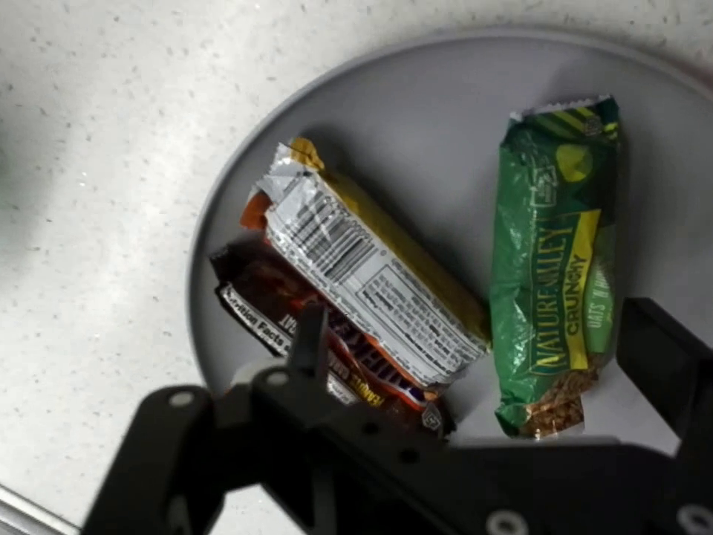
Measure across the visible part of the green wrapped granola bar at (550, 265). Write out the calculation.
True size ≈ 4.1 cm
Opposite edges: (492, 264), (613, 268)
Size in pixels = √((613 - 492)² + (268 - 264)²) = 121 px
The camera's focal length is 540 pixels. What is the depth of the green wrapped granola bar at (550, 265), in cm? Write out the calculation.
Depth = focal length × true size / size in pixels = 540 × 4.1 / 121 = 18.3 cm
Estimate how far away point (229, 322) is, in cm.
26.1
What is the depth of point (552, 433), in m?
0.21
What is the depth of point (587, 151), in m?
0.18
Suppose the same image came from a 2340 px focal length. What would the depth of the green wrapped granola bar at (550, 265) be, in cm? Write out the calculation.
Depth = focal length × true size / size in pixels = 2340 × 4.1 / 121 = 79.3 cm
